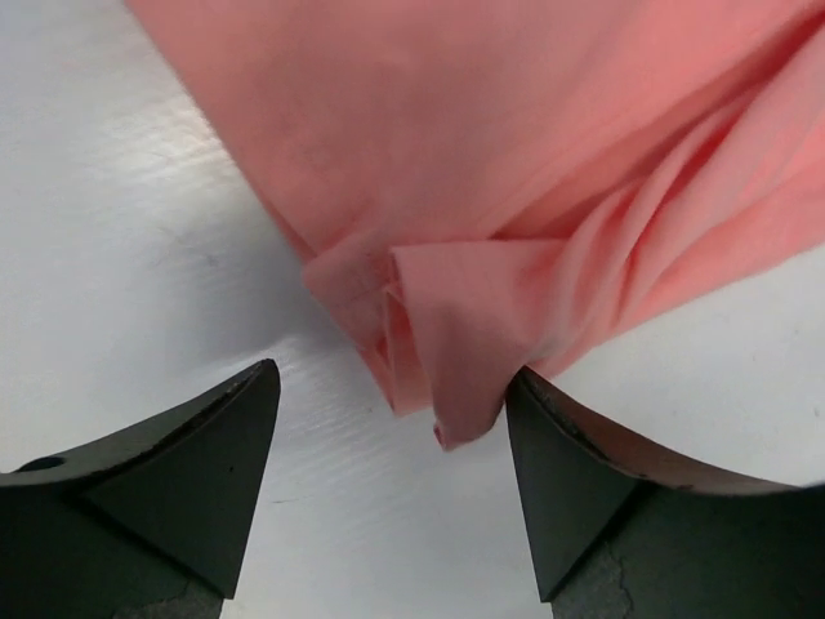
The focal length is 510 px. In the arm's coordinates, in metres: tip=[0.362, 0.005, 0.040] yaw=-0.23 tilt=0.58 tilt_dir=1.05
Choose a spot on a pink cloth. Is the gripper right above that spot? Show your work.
Pink cloth: at (503, 181)
Where the gripper would land: (382, 347)
Offset right in the image ≈ 0.040 m
Offset up in the image ≈ 0.053 m
Image right, in the arm's axes = (cos(yaw), sin(yaw)) = (cos(-0.23), sin(-0.23)) = (0.974, -0.228)
Image up, in the arm's axes = (-sin(yaw), cos(yaw)) = (0.228, 0.974)
Move = offset right × image right + offset up × image up = 0.040 × (0.974, -0.228) + 0.053 × (0.228, 0.974) = (0.051, 0.043) m
Target = tip + move = (0.362, 0.005) + (0.051, 0.043) = (0.413, 0.048) m
Length of the move = √(0.051² + 0.043²) = 0.067 m
Lined up (within 0.02 m)? 0.067 ≥ 0.02, so no
